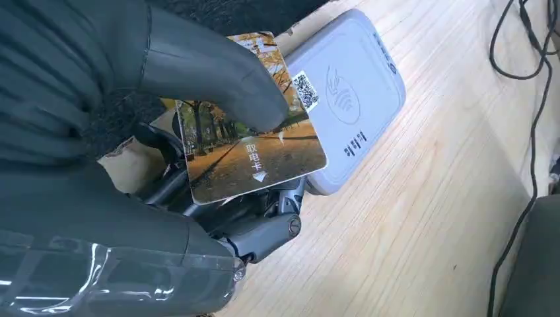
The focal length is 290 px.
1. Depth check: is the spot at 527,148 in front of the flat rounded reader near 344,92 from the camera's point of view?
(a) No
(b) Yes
(a)
